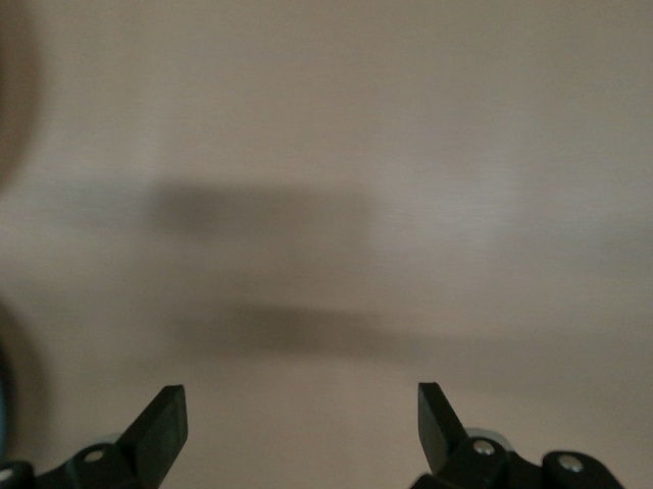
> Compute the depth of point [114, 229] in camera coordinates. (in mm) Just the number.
248
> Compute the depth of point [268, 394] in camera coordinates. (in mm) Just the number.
254
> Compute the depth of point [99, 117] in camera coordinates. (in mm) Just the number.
242
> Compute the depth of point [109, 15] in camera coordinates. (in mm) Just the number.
237
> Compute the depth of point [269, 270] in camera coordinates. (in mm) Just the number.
246
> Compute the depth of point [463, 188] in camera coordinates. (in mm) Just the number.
236
